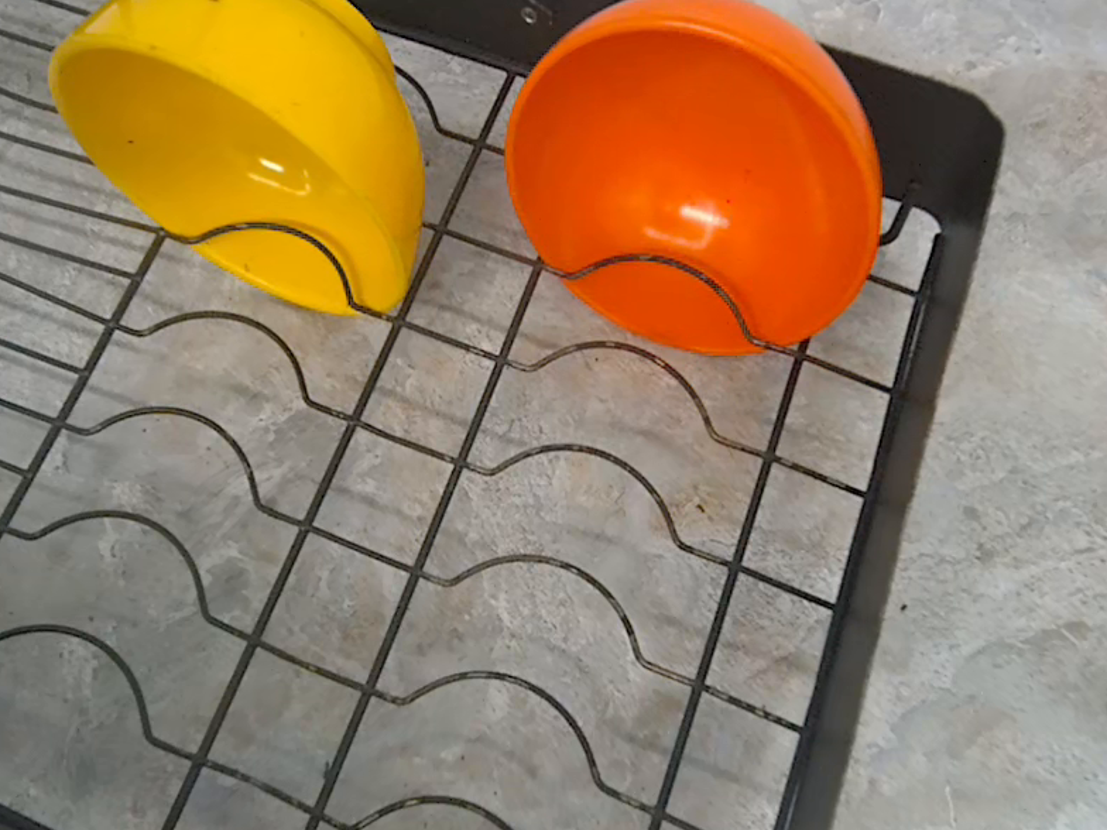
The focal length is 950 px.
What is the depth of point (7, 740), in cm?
29.6
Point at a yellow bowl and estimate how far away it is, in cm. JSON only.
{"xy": [305, 155], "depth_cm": 24.7}
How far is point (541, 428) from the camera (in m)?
0.322
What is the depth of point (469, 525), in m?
0.312
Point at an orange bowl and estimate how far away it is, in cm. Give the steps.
Position in the image: (691, 144)
Opposite edges: (509, 172), (880, 172)
Size in the image = 880 - 509 = 371 px
Actual size ~ 10.9 cm
Depth = focal length * actual size / size in the image = 950 * 10.9 / 371 = 27.9 cm
